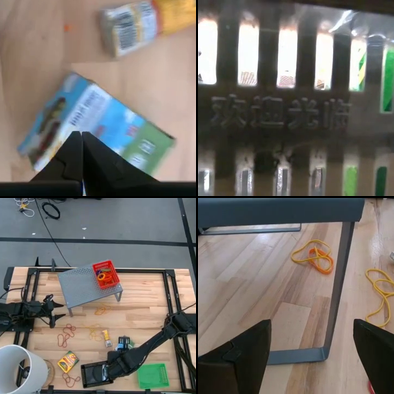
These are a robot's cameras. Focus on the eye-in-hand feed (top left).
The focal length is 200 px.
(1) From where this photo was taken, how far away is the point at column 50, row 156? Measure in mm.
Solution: 134 mm
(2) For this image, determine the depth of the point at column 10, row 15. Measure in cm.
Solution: 12.9 cm
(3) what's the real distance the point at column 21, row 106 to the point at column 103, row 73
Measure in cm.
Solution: 7.0 cm
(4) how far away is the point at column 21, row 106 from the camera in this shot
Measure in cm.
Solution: 14.5 cm
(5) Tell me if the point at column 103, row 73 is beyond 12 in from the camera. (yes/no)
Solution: No
